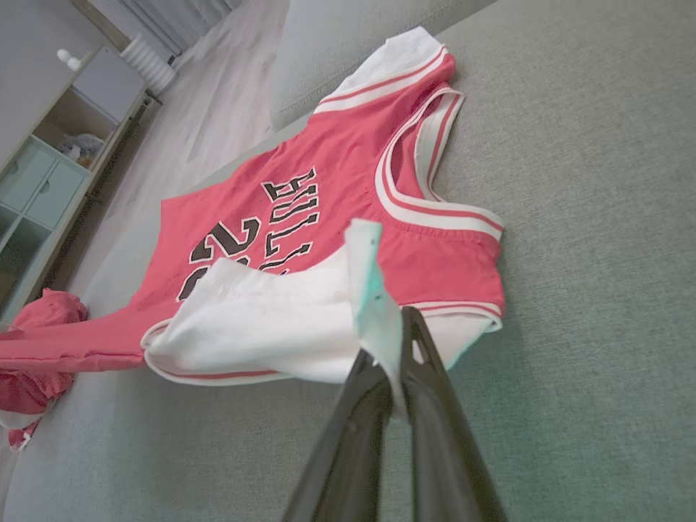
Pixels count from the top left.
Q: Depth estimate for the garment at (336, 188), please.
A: 30.0cm
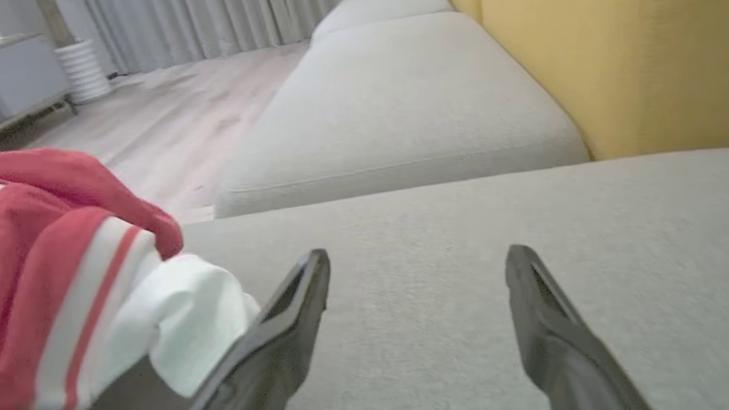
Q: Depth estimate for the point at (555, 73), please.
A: 73.5cm
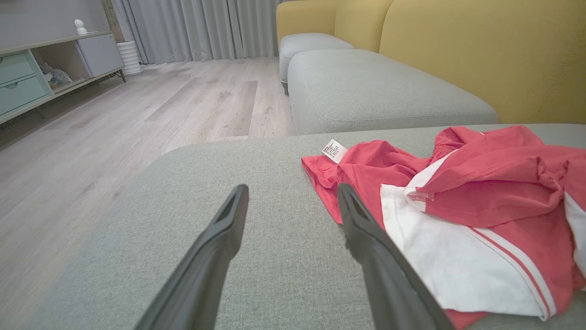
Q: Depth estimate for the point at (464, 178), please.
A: 21.3cm
